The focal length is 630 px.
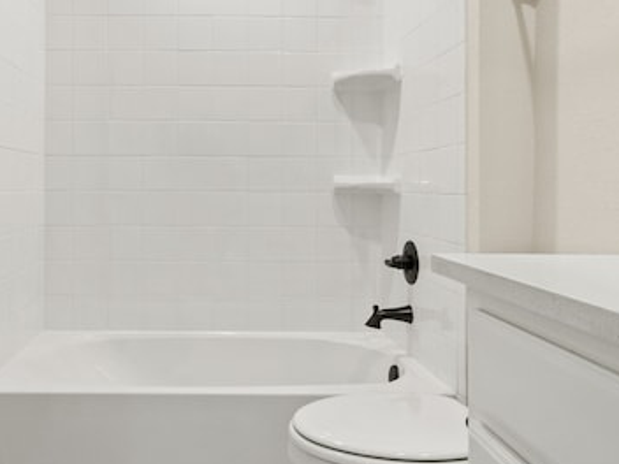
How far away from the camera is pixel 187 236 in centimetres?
263

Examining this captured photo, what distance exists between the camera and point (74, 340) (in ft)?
7.99

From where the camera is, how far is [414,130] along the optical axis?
2.27 m

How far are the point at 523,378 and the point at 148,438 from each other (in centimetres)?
143

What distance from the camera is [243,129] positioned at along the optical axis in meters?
2.62

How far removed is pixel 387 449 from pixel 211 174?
1.53 m

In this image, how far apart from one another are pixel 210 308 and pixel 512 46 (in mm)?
1558

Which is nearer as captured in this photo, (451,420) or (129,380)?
(451,420)

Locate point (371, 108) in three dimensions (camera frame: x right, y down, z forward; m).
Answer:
(0.26, -0.52, 2.68)

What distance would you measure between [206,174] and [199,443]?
1.12 m

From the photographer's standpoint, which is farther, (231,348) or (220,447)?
(231,348)

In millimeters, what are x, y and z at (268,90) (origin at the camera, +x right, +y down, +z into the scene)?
(-176, -597, 2621)

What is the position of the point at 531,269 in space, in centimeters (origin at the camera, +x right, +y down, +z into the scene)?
(26, 4, 80)

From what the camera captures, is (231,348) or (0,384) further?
(231,348)

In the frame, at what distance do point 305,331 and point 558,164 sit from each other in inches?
52.7

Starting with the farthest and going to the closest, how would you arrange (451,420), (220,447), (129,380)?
1. (129,380)
2. (220,447)
3. (451,420)

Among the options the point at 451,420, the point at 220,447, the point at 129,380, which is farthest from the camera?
the point at 129,380

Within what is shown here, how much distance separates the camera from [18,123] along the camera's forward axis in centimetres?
213

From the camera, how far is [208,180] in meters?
2.62

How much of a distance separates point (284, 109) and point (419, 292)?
950 millimetres

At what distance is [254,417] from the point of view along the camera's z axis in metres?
1.94

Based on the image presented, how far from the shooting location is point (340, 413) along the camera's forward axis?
62.1 inches

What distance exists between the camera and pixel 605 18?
58.5 inches
